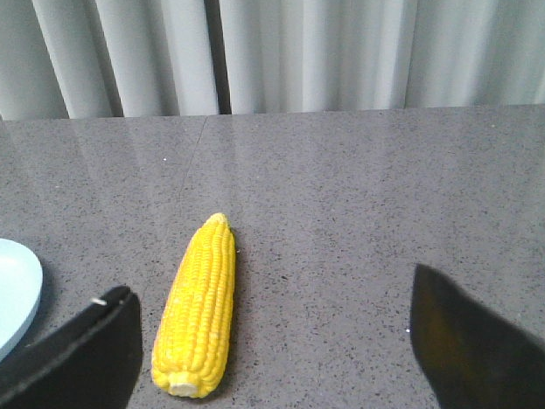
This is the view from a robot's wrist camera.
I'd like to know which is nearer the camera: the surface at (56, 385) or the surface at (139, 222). the surface at (56, 385)
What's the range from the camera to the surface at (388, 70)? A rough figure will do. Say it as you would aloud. six hundred forty millimetres
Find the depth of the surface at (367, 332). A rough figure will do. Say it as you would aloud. three hundred thirty-nine millimetres
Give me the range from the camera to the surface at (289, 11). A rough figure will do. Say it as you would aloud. six hundred eight millimetres
